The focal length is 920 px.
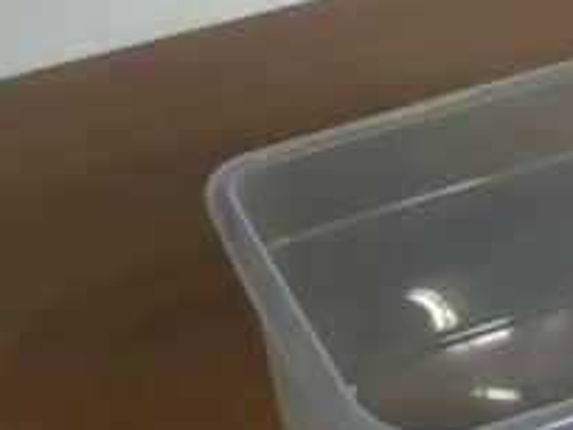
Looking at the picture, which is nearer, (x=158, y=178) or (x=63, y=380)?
(x=63, y=380)

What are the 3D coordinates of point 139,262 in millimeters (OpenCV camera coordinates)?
(-68, 22, 415)

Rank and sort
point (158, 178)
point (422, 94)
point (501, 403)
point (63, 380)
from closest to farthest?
1. point (501, 403)
2. point (63, 380)
3. point (158, 178)
4. point (422, 94)

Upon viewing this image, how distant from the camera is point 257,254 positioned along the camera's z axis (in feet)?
0.81

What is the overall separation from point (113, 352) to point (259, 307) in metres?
0.15

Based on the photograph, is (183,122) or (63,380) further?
(183,122)

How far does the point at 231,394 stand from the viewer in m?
0.34

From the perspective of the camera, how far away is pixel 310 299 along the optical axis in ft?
1.07

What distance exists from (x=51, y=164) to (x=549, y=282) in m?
0.27

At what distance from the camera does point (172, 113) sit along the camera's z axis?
0.53 metres

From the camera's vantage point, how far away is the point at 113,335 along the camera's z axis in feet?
1.23

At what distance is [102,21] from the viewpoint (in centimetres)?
59.9

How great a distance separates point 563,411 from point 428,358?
15.0cm

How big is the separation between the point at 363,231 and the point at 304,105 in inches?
8.37

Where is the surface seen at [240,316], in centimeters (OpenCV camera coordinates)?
(-2.0, 4.1, 37.8)

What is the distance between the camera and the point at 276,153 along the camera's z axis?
29.2 cm

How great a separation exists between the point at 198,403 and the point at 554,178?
0.495 ft

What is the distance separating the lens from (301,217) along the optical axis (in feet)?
1.01

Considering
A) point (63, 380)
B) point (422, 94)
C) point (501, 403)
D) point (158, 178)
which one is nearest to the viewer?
point (501, 403)

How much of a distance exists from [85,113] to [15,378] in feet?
0.73

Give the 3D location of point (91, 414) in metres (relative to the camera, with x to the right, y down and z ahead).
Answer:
(-0.074, 0.074, 0.340)

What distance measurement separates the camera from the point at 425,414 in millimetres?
329

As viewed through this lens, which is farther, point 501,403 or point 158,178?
point 158,178
